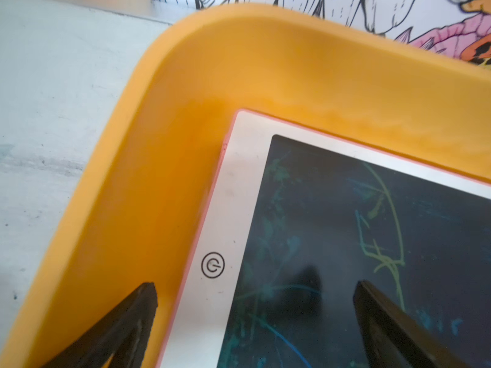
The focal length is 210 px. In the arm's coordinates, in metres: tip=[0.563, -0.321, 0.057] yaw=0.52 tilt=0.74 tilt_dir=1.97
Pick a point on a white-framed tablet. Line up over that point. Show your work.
White-framed tablet: at (326, 212)
Spot straight below the gripper: (253, 284)
Error right in the image ~ 0.046 m
Error up in the image ~ 0.038 m
Image right, in the arm's axes = (cos(yaw), sin(yaw)) = (cos(0.52), sin(0.52)) = (0.868, 0.497)
Image up, in the arm's axes = (-sin(yaw), cos(yaw)) = (-0.497, 0.868)
Move = error right * image right + error up * image up = 0.046 * (0.868, 0.497) + 0.038 * (-0.497, 0.868) = (0.021, 0.056) m
Target = tip + move = (0.563, -0.321) + (0.021, 0.056) = (0.584, -0.265) m
Distance to move = sqrt(0.021**2 + 0.056**2) = 0.060 m
Lined up before the move (within 0.02 m)? 0.060 >= 0.02, so no
